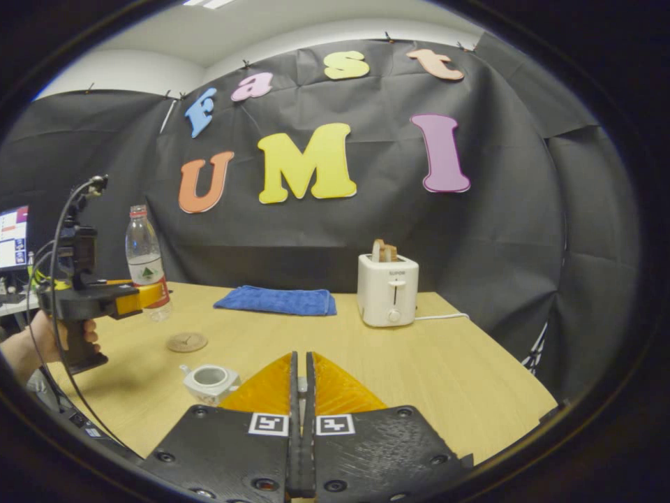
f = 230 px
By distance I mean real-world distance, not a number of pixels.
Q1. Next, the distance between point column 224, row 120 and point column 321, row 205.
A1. 28.9 in

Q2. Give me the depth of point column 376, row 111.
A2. 24.7 in

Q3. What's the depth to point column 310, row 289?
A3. 29.9 in

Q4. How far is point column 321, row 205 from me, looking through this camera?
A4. 28.3 in

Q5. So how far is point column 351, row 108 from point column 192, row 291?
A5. 38.9 in

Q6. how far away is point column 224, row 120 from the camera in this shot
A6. 31.8 in

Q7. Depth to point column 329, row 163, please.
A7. 27.3 in

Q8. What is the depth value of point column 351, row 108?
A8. 25.9 in

